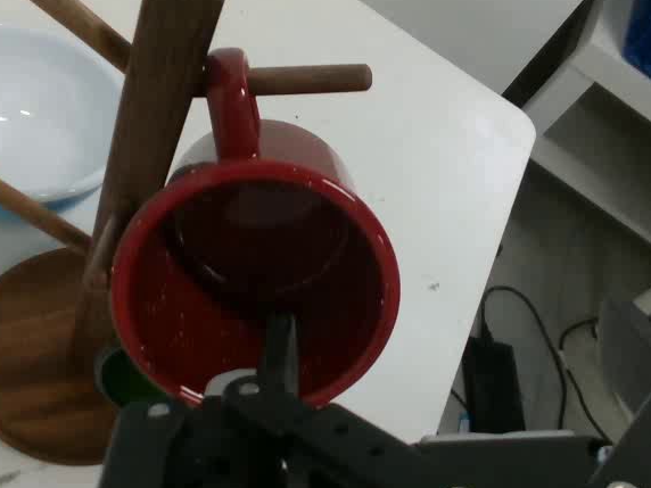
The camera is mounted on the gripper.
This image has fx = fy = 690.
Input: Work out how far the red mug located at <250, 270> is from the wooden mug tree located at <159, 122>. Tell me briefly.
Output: About 107 millimetres, straight-line.
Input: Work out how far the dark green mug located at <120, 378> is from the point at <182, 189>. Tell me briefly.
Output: About 207 millimetres, straight-line.
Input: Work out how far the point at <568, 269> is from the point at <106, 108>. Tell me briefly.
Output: About 1326 millimetres, straight-line.
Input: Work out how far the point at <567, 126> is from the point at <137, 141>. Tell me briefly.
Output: About 1418 millimetres, straight-line.
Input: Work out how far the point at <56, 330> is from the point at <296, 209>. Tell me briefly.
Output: About 201 millimetres, straight-line.
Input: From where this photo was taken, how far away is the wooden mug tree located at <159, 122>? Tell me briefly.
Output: About 234 millimetres from the camera.
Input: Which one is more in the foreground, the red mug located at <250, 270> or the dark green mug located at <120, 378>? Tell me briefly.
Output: I'd say the red mug.
